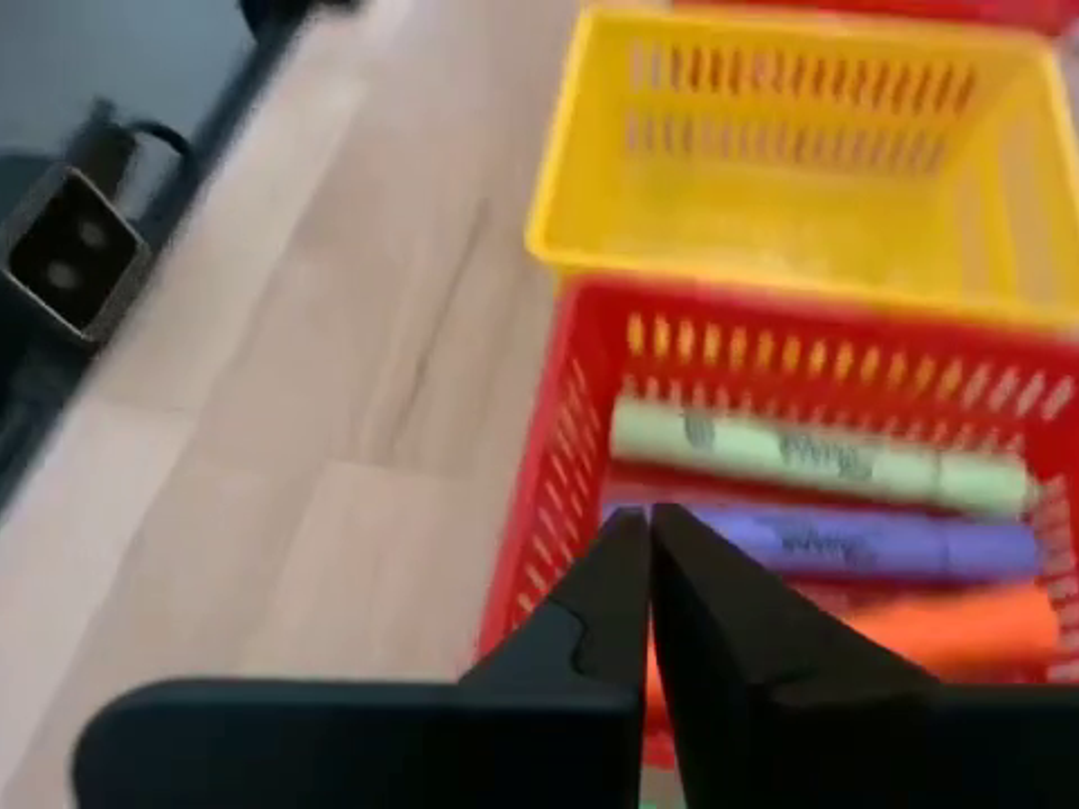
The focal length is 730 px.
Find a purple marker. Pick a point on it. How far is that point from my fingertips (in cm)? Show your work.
Where the fingertips would meet: at (643, 532), depth ≈ 10.9 cm
Purple marker: at (835, 547), depth ≈ 19.2 cm
Ahead = object depth − fingertip depth = 19.2 − 10.9 = 8.3 cm
Right of the fingertips ≈ 5.9 cm
Down from the fingertips ≈ 1.8 cm
Straight-line distance = √(ahead² + right² + down²) = √(8.3² + 5.9² + 1.8²) = 10.3 cm
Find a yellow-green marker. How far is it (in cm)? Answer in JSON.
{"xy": [814, 457], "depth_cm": 20.5}
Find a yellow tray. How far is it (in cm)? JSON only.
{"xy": [823, 156], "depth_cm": 27.0}
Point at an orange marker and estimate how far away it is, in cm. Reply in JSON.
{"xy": [951, 630], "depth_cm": 18.3}
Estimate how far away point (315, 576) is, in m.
0.209
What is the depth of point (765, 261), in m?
0.258
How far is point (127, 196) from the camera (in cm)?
25.9
